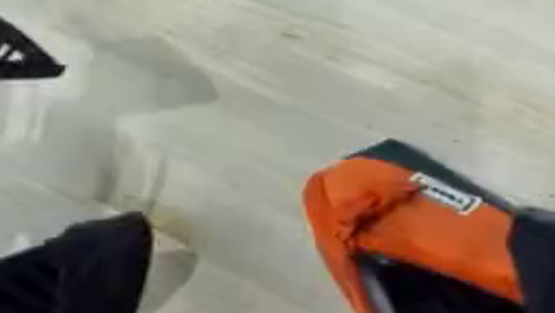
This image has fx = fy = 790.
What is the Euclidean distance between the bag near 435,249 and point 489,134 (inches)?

I'd say 4.6 inches.

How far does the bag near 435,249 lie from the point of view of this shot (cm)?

Its depth is about 34.8 centimetres.

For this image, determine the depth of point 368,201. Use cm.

About 37.1 centimetres.

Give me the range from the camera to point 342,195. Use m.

0.386 metres or so.

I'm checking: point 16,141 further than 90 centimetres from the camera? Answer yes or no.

no

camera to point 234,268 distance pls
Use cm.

48.8 centimetres from the camera.

